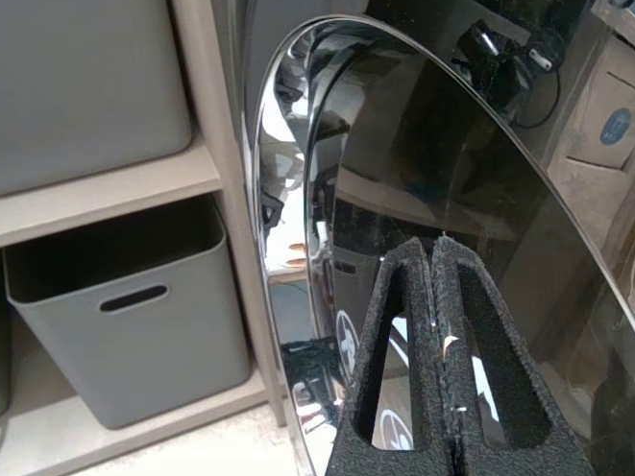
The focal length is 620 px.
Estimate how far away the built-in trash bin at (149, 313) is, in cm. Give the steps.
True span ≈ 23.6 cm
Edges: (41, 343), (234, 291)
Apparent span = √((234 − 41)² + (343 − 291)²) = 200 px
Distance from the camera = focal length × true span ÷ apparent span = 620 × 23.6 ÷ 200 = 73.2 cm
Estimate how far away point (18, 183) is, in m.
0.646
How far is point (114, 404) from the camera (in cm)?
86.8
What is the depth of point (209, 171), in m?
0.680
